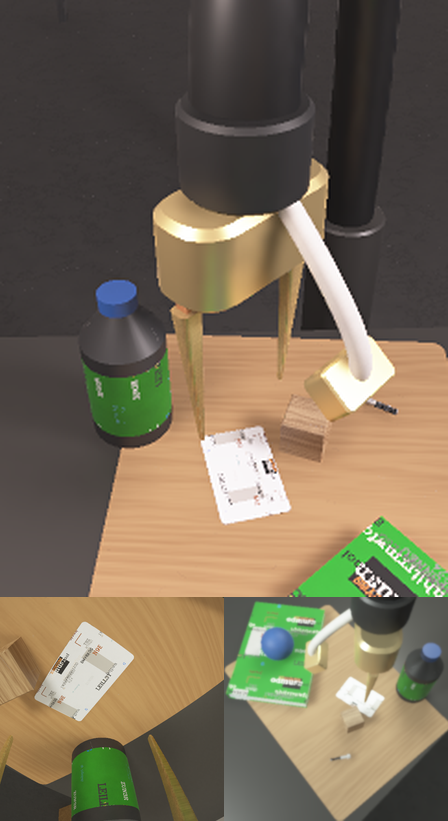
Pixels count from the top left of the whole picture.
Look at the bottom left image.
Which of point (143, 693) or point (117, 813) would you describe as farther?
point (143, 693)

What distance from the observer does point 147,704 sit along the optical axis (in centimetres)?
18.9

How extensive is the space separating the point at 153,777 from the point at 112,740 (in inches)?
5.02

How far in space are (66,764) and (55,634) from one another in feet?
0.541

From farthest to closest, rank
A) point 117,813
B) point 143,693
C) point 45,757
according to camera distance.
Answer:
point 45,757 > point 143,693 > point 117,813

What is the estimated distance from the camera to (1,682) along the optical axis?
11.0 centimetres

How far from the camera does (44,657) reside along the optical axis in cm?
14.1

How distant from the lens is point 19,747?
196 mm

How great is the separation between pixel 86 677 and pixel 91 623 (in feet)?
0.156

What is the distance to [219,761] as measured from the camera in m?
0.302

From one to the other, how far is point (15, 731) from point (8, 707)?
0.034 metres

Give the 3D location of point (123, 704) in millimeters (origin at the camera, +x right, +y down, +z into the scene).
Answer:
(12, -5, 183)

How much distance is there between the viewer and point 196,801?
1.357ft

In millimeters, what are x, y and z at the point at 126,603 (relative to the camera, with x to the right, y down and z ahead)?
(14, -82, 127)

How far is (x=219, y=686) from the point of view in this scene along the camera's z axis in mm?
193

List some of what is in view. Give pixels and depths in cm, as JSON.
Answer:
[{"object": "bottle", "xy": [102, 782], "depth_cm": 15.8}, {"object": "block", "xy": [8, 672], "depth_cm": 10.7}, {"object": "card", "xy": [83, 672], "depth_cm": 15.5}]

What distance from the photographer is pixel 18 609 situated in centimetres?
11.3
